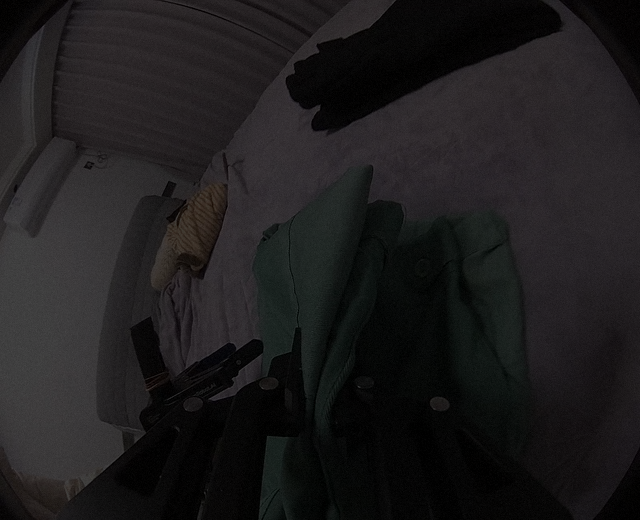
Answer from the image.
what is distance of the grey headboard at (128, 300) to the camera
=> about 1.162 meters
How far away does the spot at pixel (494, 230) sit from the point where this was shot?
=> about 0.132 meters
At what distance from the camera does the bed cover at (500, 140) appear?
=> about 0.136 meters
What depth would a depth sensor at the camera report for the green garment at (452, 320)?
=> about 0.123 meters
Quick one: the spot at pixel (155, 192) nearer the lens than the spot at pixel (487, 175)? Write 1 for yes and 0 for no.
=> 0
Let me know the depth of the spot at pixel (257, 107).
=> about 0.990 meters
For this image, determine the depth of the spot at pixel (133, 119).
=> about 1.164 meters
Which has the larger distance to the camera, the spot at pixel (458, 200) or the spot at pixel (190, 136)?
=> the spot at pixel (190, 136)
